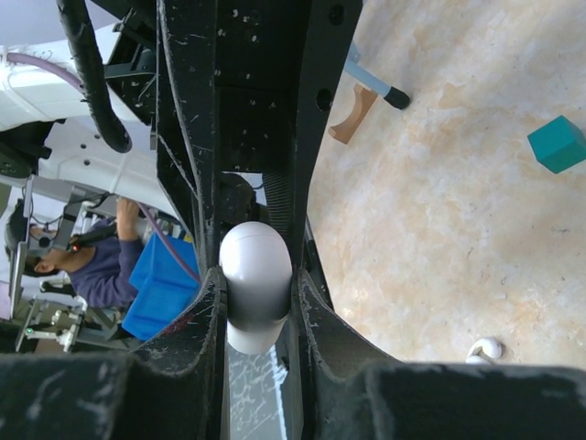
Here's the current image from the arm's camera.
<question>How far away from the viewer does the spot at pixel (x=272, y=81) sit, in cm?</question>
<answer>The spot at pixel (x=272, y=81) is at a depth of 17.3 centimeters.</answer>
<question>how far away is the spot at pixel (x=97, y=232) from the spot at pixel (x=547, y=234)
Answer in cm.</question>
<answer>The spot at pixel (x=547, y=234) and the spot at pixel (x=97, y=232) are 144.7 centimeters apart.</answer>
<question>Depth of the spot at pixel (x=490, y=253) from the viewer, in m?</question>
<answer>In camera coordinates, the spot at pixel (x=490, y=253) has a depth of 0.317 meters.</answer>
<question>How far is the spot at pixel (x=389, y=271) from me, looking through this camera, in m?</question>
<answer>The spot at pixel (x=389, y=271) appears at a camera distance of 0.405 meters.</answer>
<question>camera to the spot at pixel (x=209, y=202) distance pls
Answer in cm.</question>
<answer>Along the camera's viewing axis, the spot at pixel (x=209, y=202) is 15.5 centimeters out.</answer>
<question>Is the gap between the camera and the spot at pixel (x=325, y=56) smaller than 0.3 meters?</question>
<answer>Yes.</answer>
